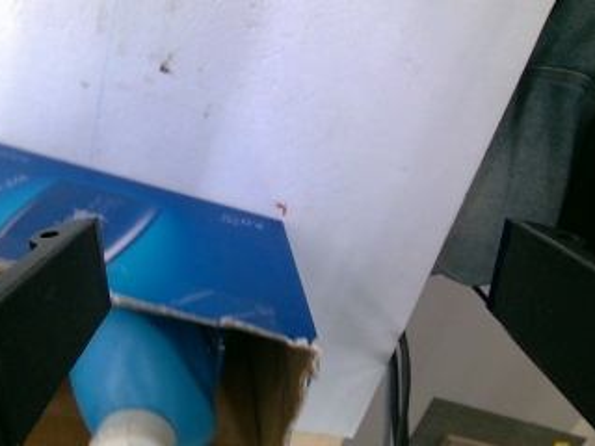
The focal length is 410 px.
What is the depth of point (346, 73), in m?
0.296
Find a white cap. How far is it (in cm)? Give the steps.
Location: (132, 428)
Endpoints: (99, 427), (171, 427)
Apparent size = 171 - 99 = 72 px
Physical size ≈ 2.9 cm
Depth = focal length * physical size / apparent size = 410 * 2.9 / 72 = 16.5 cm
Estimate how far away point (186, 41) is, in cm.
28.1
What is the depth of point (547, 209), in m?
0.394
